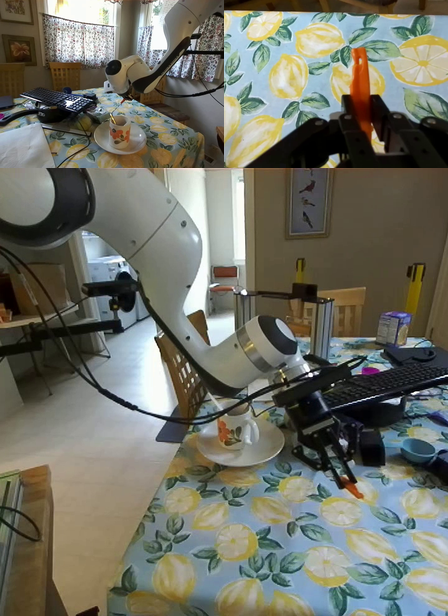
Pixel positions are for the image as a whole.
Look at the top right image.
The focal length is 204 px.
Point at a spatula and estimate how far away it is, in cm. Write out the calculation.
Location: (361, 76)
Edge pixels: (350, 95), (370, 94)
Size in pixels = √((370 - 350)² + (95 - 94)²) = 20 px
Physical size ≈ 1.6 cm
Depth = focal length × physical size / size in pixels = 204 × 1.6 / 20 = 16.3 cm
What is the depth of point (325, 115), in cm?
26.5
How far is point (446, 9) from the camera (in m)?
1.152
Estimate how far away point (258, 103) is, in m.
0.310
